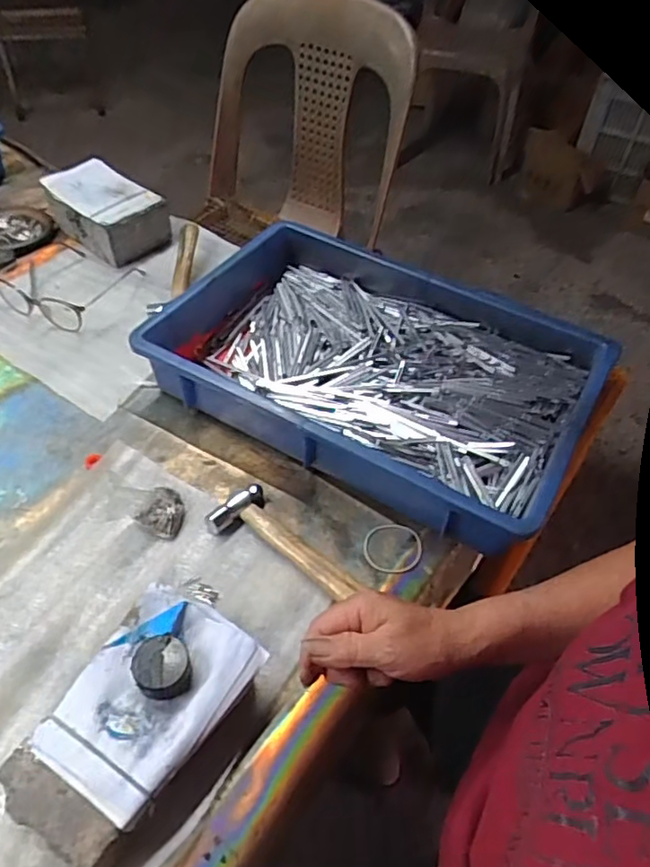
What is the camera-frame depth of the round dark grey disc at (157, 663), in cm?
42.7
